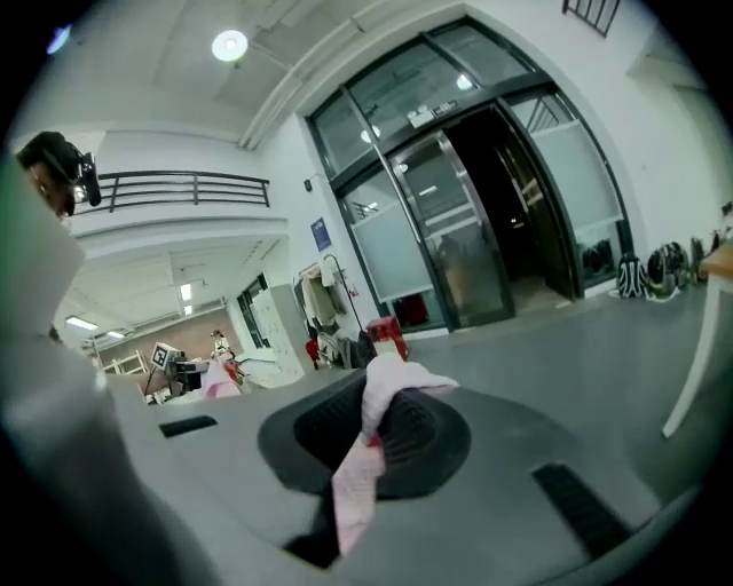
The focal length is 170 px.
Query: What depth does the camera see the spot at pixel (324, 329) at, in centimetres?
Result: 251.2 centimetres
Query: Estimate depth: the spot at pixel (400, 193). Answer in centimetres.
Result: 198.0 centimetres
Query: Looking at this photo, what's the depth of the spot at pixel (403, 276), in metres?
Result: 2.318 metres
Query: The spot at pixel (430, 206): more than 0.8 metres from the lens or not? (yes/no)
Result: yes
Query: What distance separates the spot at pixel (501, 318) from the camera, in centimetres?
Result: 174.8 centimetres
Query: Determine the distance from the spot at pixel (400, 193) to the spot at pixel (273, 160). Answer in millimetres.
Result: 2739 millimetres
